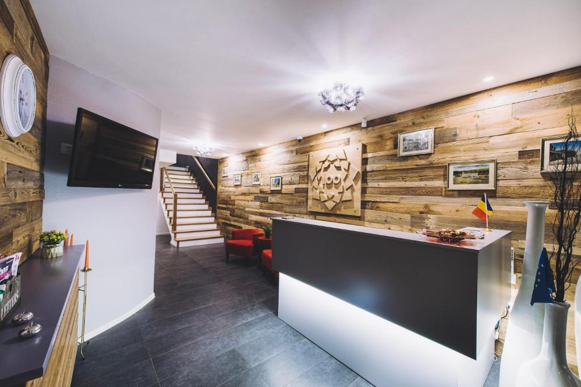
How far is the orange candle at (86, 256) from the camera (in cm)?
216.6
